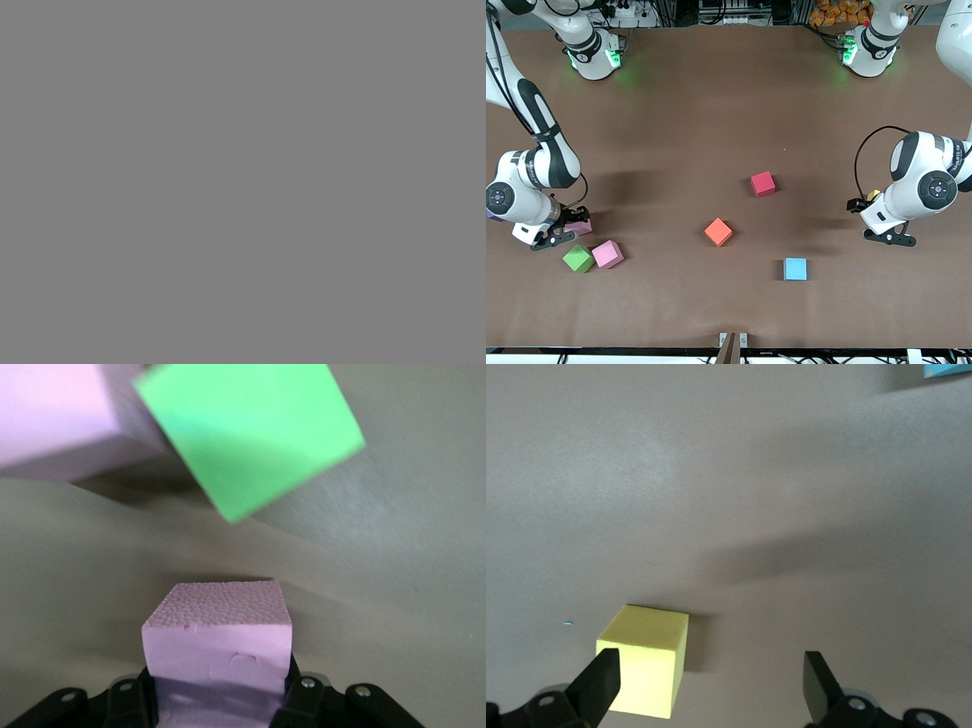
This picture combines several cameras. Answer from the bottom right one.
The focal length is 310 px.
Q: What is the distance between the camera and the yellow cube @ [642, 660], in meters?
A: about 0.231 meters
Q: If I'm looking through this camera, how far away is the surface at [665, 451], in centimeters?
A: about 24.8 centimeters
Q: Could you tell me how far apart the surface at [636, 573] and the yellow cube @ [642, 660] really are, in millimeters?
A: about 78 millimeters
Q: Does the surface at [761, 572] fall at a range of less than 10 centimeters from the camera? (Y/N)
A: N
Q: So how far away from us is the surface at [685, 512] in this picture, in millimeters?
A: about 261 millimeters
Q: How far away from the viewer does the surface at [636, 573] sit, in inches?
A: about 10.9 inches
